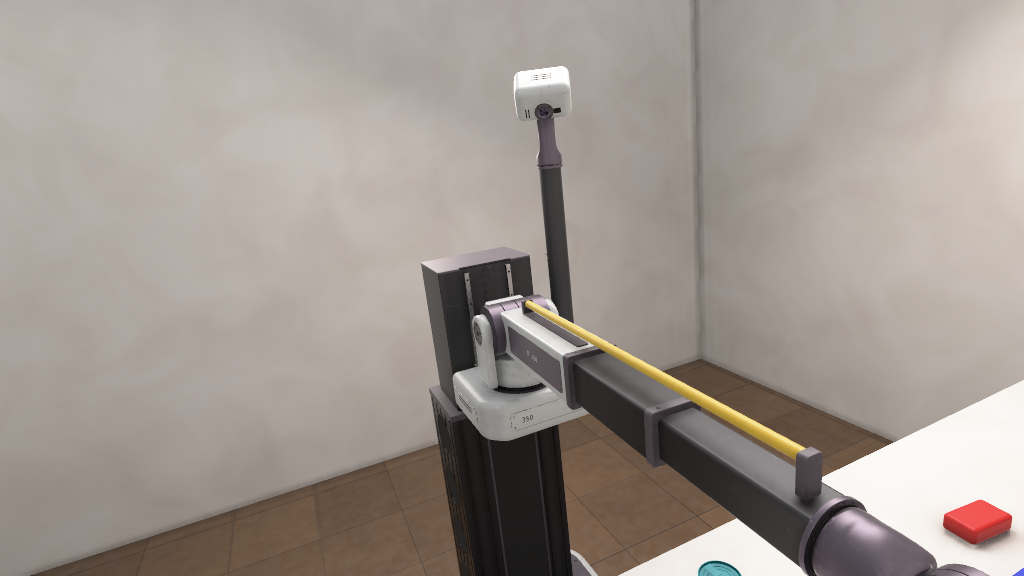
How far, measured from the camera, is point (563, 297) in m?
1.30

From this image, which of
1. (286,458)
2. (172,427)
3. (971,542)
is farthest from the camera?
(286,458)

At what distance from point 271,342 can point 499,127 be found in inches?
60.92

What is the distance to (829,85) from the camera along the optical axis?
2.45 meters

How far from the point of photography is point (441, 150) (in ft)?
8.67

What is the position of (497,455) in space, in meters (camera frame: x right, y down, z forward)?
(-0.038, 0.440, 1.388)

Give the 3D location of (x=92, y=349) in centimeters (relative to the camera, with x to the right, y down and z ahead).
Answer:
(-175.6, 25.7, 221.1)

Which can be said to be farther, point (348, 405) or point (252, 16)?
point (348, 405)

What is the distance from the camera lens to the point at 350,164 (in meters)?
2.48

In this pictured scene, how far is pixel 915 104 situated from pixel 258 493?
11.192 feet

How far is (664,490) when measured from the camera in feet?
7.73

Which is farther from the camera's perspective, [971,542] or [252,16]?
[252,16]

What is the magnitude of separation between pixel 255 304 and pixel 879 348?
2918 mm

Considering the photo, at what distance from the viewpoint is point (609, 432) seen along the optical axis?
286.7 centimetres

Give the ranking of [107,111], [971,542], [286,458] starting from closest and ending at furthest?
[971,542] < [107,111] < [286,458]

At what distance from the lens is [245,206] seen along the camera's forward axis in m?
2.34

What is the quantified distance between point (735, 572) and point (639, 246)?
2599 mm

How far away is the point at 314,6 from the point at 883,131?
2521 mm

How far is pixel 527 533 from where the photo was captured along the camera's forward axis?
147.9cm

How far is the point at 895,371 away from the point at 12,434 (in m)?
3.83

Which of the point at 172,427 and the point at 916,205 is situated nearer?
the point at 916,205

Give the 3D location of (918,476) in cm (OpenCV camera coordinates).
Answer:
(78.5, 36.4, 102.0)

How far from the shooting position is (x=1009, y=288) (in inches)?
78.14
